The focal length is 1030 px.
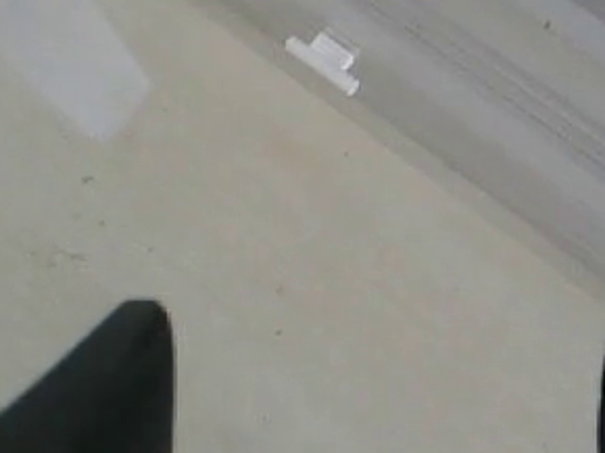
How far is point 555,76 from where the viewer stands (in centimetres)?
27.2

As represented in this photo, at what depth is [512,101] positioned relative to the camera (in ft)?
0.979

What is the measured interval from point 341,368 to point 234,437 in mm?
41

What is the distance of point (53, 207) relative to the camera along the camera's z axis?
0.382 m

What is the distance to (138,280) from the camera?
37.3cm

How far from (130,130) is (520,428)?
0.176 m

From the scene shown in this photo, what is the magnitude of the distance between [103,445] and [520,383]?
0.280 m

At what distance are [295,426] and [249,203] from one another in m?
0.080

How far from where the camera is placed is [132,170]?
38.5 centimetres

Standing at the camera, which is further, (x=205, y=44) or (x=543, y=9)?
(x=205, y=44)

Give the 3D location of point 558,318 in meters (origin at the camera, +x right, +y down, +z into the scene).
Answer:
(0.090, 0.032, 0.362)

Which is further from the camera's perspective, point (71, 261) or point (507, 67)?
point (71, 261)

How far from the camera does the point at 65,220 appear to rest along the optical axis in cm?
38.1

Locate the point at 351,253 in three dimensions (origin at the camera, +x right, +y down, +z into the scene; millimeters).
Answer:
(18, 10, 372)

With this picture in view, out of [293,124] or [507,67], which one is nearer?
[507,67]

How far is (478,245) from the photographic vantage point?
37.0 cm

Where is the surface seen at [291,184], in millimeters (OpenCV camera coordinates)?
(-4, -15, 380)

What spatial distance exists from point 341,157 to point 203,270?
0.064 metres

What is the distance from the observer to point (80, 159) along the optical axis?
0.387 m

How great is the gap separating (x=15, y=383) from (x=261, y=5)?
0.154 m

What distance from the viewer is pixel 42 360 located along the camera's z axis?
0.368 meters
